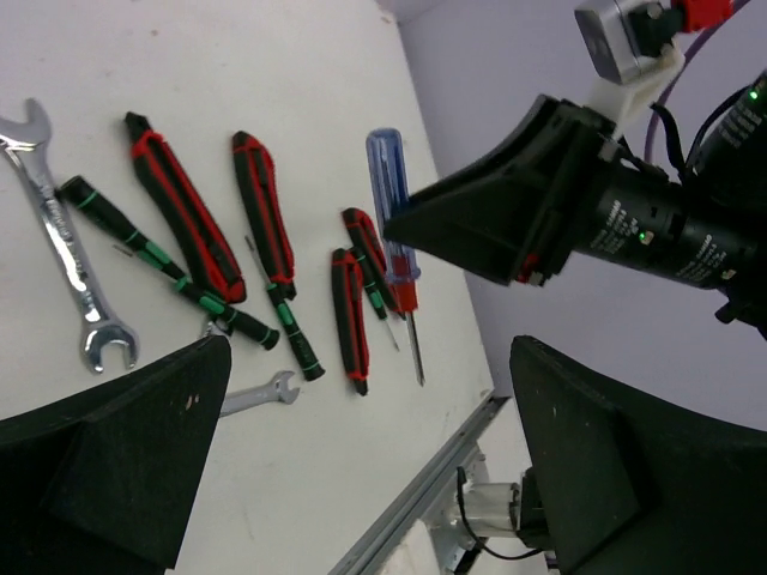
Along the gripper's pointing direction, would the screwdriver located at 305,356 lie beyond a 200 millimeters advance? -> No.
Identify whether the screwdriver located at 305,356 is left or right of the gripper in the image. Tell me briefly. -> Should be left.
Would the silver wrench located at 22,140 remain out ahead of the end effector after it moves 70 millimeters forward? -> Yes.
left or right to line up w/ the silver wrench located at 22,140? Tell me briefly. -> Left.
